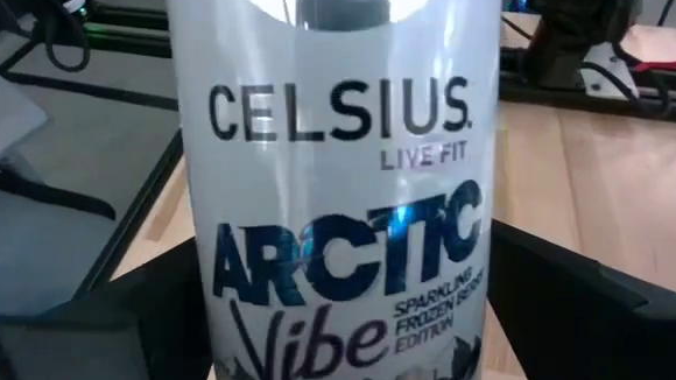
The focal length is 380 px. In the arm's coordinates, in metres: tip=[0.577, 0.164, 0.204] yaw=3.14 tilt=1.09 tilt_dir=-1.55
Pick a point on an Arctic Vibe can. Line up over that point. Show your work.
Arctic Vibe can: pixel (336, 57)
Going straight down, the gripper lands at: (366, 236)
Error right in the picture ~ -0.006 m
Error up in the picture ~ -0.011 m, after correcting for the viewing angle (in raw pixels, the point is above the landing spot)
Picture right, in the arm's axes = (cos(yaw), sin(yaw)) = (cos(3.14), sin(3.14)) = (-1.000, 0.002)
Picture up, in the arm's axes = (-sin(yaw), cos(yaw)) = (-0.002, -1.000)
Move = error right * picture right + error up * picture up = -0.006 * (-1.000, 0.002) + (-0.011) * (-0.002, -1.000) = (0.006, 0.011) m
Goal = tip + move = (0.577, 0.164) + (0.006, 0.011) = (0.583, 0.175) m
Length of the move = sqrt(0.006**2 + 0.011**2) = 0.013 m
Lined up already (within 0.02 m)? 0.013 < 0.02, so yes
